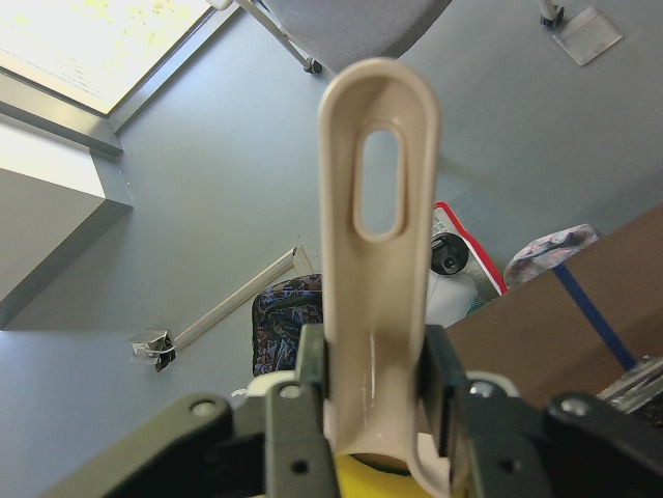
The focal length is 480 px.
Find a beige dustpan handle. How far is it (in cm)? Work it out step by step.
Location: (376, 274)
Opposite edges: (323, 262), (428, 262)
Size in pixels = 428 - 323 = 105 px
Real size ≈ 2.9 cm
Distance = focal length * real size / size in pixels = 480 * 2.9 / 105 = 13.3 cm
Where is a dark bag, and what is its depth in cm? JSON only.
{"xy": [288, 305], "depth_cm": 108.4}
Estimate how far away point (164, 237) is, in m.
1.862
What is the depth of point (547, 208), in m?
1.183
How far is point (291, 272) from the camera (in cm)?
153.9
